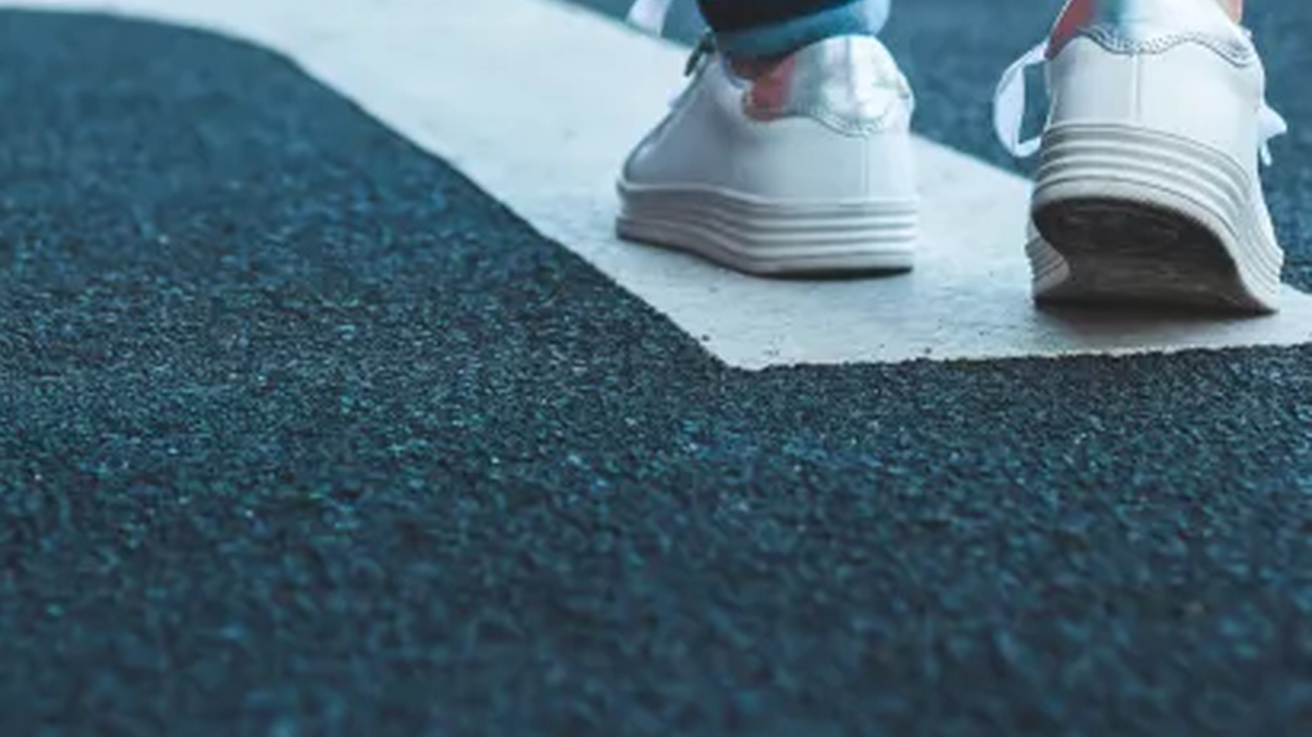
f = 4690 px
The distance from the white sneaker at (1147, 148) to the sneaker sole at (774, 231) is 0.19 metres.
